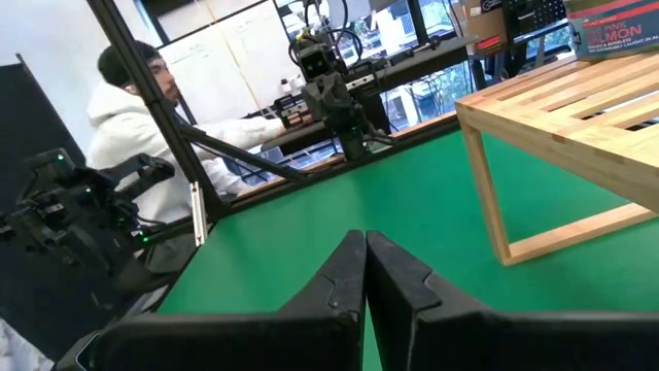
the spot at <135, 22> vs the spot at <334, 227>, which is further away The spot at <135, 22>
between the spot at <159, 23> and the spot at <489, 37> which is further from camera The spot at <159, 23>
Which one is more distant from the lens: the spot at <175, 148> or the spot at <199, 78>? The spot at <199, 78>
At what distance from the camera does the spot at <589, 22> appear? 23 cm
